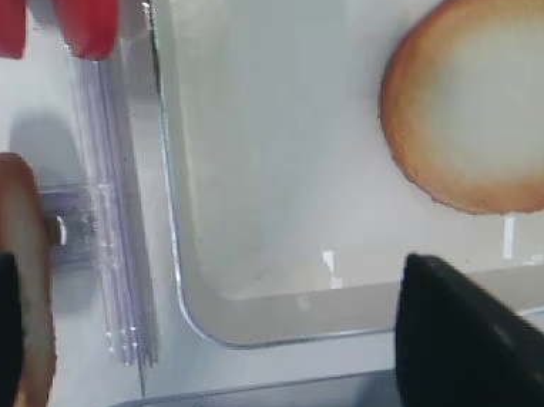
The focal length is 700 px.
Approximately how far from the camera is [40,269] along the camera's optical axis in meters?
0.262

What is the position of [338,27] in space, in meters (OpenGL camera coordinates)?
(0.028, 0.073, -0.288)

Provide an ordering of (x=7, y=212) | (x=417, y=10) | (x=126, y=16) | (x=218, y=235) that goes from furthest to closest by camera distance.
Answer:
1. (x=218, y=235)
2. (x=417, y=10)
3. (x=126, y=16)
4. (x=7, y=212)

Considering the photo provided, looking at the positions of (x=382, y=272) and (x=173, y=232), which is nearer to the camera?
(x=173, y=232)

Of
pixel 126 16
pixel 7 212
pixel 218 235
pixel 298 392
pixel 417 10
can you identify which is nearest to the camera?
pixel 7 212

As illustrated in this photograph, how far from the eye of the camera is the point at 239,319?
317mm

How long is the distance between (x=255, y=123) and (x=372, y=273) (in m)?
0.091

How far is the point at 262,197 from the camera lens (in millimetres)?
310

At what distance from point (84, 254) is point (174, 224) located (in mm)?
41

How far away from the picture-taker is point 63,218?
0.294m

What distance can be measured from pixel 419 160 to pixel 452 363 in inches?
8.02

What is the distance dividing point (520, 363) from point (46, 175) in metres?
0.237

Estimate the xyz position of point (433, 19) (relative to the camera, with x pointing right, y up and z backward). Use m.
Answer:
(0.066, 0.075, -0.285)

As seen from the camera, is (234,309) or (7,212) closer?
(7,212)

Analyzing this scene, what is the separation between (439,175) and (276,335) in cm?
9.6

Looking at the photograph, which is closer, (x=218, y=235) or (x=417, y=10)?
(x=417, y=10)

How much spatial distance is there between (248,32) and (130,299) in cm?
12.9

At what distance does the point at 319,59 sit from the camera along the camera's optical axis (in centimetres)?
29.2

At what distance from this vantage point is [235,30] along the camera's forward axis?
28.1 cm

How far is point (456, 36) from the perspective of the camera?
28.4cm

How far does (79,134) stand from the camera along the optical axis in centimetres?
28.4

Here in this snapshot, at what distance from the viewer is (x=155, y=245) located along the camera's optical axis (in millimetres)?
309

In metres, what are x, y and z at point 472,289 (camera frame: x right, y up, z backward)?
(0.029, -0.012, -0.109)
